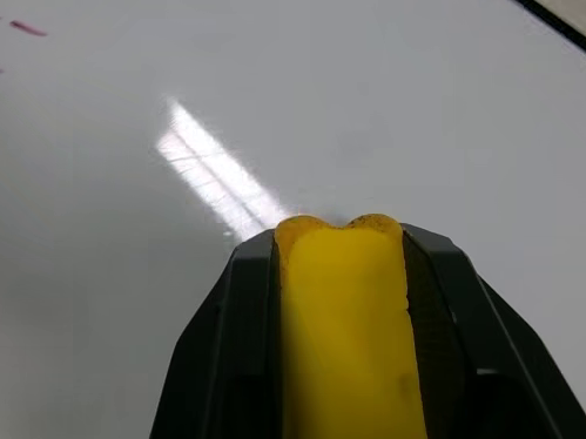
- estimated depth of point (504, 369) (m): 0.062
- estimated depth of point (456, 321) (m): 0.068
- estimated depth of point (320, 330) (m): 0.083
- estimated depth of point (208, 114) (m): 0.126
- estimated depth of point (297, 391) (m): 0.080
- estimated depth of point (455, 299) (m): 0.072
